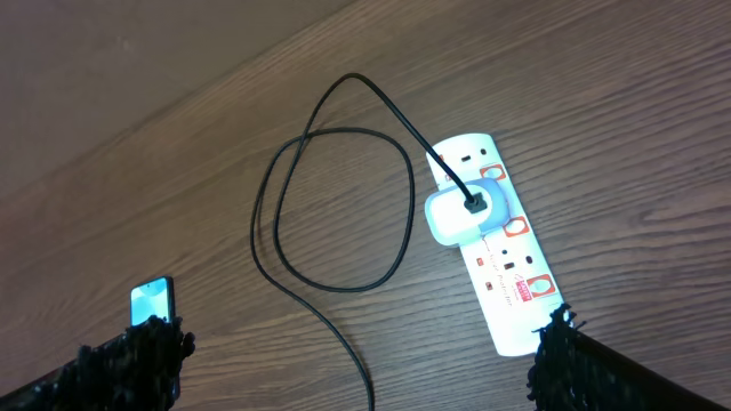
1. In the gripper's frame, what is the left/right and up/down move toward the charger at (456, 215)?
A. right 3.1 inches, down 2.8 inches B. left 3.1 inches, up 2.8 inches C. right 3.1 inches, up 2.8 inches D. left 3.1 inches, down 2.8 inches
A
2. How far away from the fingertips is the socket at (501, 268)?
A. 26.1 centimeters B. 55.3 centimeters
A
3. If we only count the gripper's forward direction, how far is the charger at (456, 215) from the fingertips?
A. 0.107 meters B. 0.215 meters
B
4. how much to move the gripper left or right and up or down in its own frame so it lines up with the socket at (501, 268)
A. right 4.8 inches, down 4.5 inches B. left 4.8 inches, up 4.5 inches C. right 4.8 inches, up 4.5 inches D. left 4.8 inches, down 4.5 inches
A
